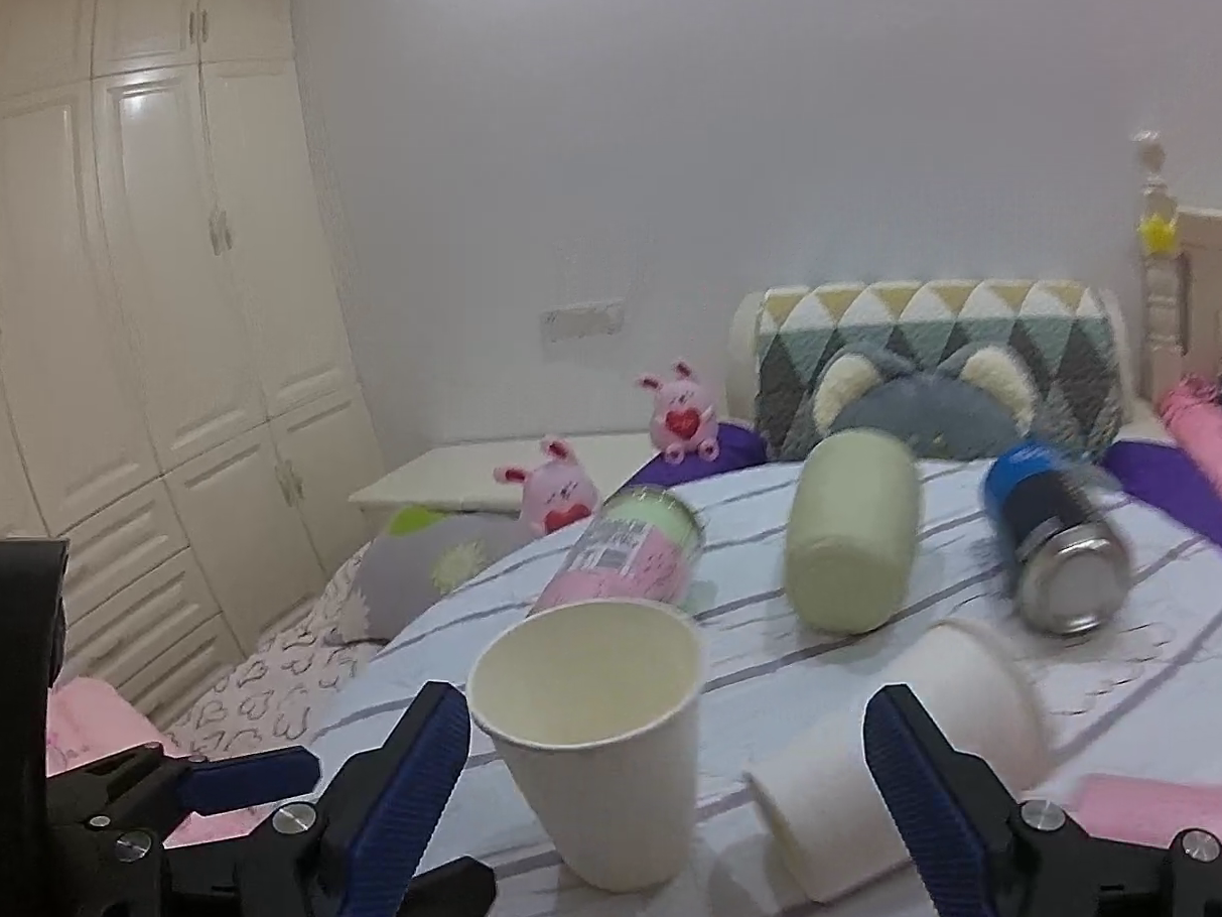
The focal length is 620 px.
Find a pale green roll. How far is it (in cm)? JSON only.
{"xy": [856, 502], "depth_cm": 30.0}
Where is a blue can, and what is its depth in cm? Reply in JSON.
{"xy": [1069, 570], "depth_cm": 24.2}
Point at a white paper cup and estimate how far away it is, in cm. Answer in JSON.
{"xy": [582, 697], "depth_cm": 20.4}
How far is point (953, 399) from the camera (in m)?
0.84
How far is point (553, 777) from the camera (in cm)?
15.6
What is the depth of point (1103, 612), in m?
0.24
